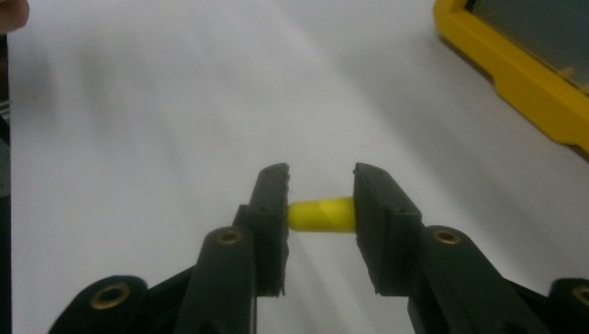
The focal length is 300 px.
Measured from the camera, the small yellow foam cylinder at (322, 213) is 82 millimetres away.
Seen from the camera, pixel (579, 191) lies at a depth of 169 millimetres.
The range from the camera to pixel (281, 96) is 207 millimetres.
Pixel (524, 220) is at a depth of 160 millimetres.
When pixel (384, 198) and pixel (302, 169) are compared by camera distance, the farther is pixel (302, 169).
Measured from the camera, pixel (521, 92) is 190 millimetres away.
